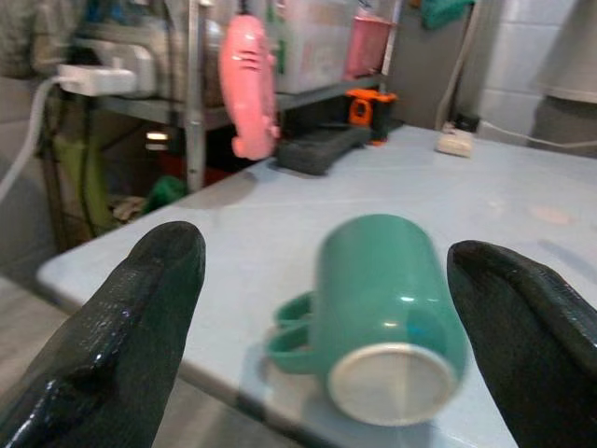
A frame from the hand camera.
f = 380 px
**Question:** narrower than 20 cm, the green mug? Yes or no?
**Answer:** yes

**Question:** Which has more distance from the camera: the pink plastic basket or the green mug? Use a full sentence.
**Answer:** In this photo, of the green mug and the pink plastic basket, the more distant one is the pink plastic basket.

